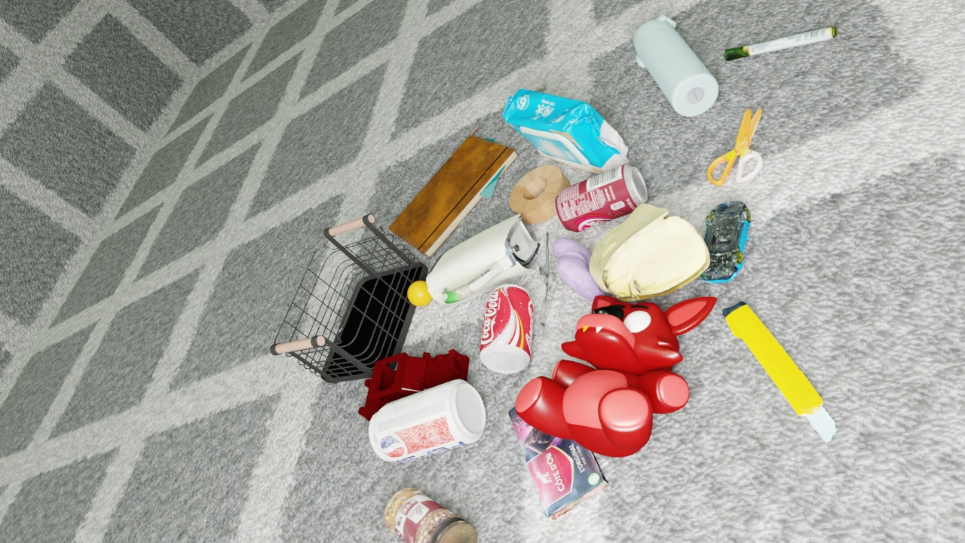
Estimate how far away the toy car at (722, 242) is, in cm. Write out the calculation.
Opposite edges: (729, 202), (722, 283)
Physical size: about 9.2 cm
Size in pixels = sqrt((729 - 722)^2 + (283 - 202)^2) = 81 px
Focal length: about 690 px
Distance = focal length * physical size / size in pixels = 690 * 9.2 / 81 = 78.4 cm
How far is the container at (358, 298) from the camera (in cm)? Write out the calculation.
Opposite edges: (373, 215), (305, 366)
Physical size: about 26.2 cm
Size in pixels = sqrt((373 - 305)^2 + (366 - 215)^2) = 166 px
Distance = focal length * physical size / size in pixels = 690 * 26.2 / 166 = 108.9 cm
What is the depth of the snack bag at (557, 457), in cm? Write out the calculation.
Opposite edges: (514, 407), (556, 518)
Physical size: about 13.1 cm
Size in pixels = sqrt((556 - 514)^2 + (518 - 407)^2) = 119 px
Distance = focal length * physical size / size in pixels = 690 * 13.1 / 119 = 76.0 cm
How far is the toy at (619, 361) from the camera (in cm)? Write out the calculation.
Opposite edges: (714, 297), (589, 450)
Physical size: about 20.7 cm
Size in pixels = sqrt((714 - 589)^2 + (450 - 297)^2) = 198 px
Distance = focal length * physical size / size in pixels = 690 * 20.7 / 198 = 72.1 cm
